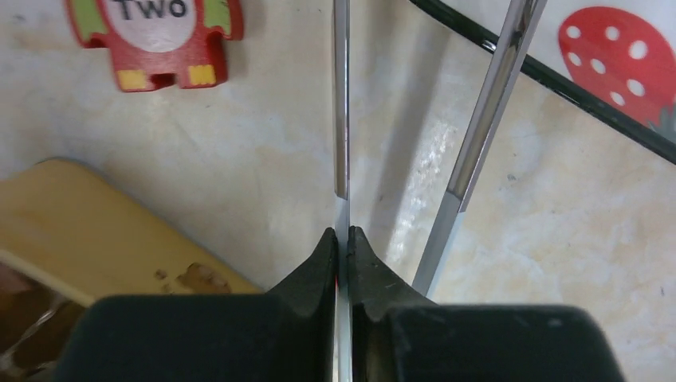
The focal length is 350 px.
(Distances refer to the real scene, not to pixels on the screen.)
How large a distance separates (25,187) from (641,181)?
0.271m

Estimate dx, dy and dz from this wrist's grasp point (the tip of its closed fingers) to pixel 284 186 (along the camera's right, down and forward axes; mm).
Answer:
(-28, -21, 13)

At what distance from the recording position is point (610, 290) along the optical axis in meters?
0.198

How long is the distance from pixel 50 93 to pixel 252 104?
8.2 centimetres

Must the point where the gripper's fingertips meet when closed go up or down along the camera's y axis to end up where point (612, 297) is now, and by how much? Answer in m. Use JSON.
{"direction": "down", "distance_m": 0.043}

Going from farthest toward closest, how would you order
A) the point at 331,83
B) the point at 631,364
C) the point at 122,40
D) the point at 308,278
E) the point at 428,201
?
the point at 631,364 > the point at 428,201 > the point at 331,83 > the point at 122,40 > the point at 308,278

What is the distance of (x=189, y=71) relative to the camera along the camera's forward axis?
12.3cm

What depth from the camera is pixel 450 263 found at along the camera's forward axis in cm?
18.4

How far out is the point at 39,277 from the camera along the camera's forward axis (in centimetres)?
10.7

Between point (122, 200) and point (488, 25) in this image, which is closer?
point (488, 25)

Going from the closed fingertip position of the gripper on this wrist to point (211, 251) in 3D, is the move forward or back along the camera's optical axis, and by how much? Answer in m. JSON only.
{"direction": "forward", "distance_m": 0.024}

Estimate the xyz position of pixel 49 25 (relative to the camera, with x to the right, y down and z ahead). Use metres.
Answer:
(-0.113, -0.063, 0.130)

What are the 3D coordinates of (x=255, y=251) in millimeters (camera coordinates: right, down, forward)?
(-45, 31, 175)

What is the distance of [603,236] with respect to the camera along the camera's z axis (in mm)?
183

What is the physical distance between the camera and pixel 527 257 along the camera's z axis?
18.6 centimetres

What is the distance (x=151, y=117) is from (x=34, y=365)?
0.105 m

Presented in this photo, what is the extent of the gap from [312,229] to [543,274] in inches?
5.17

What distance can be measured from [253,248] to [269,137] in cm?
5.9

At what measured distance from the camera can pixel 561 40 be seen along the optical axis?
0.454 ft

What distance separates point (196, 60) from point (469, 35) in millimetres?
99

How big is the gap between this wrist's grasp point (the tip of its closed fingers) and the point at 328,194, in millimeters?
25

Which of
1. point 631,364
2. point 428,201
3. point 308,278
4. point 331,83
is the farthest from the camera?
point 631,364

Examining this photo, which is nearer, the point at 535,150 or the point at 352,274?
the point at 352,274

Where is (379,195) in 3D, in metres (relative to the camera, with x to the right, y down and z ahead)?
(0.017, 0.002, 0.166)

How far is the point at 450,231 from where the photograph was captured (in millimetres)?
177

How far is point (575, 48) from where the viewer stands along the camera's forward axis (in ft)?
0.459

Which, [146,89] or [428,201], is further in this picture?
[428,201]
